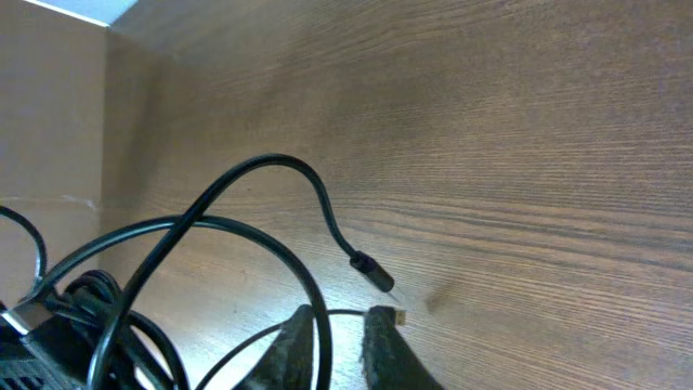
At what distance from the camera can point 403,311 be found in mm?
293

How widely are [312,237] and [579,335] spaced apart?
0.776ft

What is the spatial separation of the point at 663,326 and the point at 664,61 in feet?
0.476

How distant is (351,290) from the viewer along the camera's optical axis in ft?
1.080

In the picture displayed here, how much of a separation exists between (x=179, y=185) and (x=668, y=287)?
0.581 metres

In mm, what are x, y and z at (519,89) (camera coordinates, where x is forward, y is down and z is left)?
(240, -72, -121)

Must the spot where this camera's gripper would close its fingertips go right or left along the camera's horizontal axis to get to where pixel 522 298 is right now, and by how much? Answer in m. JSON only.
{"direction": "right", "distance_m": 0.120}

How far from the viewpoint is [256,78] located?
1.437 feet

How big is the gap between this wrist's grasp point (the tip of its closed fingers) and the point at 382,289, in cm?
21.5

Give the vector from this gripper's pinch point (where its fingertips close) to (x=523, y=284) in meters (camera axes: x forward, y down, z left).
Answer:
(0.139, 0.026, -0.121)

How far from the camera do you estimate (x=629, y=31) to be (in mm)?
202

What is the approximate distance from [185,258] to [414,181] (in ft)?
1.340

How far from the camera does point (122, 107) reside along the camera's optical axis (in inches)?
29.52

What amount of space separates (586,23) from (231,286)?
1.465 feet

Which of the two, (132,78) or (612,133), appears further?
(132,78)

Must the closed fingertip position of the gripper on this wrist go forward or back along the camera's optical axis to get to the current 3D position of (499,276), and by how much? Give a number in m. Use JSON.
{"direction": "forward", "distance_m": 0.150}

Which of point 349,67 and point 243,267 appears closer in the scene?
point 349,67

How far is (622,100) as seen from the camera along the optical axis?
0.203m

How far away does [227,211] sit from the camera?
46.8cm

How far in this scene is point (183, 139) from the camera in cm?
56.0

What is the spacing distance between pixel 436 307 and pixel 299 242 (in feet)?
0.532

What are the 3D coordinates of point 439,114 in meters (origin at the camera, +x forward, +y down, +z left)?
(0.277, -0.063, -0.076)

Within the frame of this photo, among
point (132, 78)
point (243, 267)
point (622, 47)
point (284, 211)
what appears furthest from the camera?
point (132, 78)

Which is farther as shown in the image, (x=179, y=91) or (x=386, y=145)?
(x=179, y=91)

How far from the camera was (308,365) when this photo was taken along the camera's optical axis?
0.076 metres

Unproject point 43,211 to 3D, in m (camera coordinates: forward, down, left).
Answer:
(0.754, 0.038, 0.649)

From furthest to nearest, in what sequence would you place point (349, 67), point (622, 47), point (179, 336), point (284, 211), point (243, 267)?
point (179, 336)
point (243, 267)
point (284, 211)
point (349, 67)
point (622, 47)
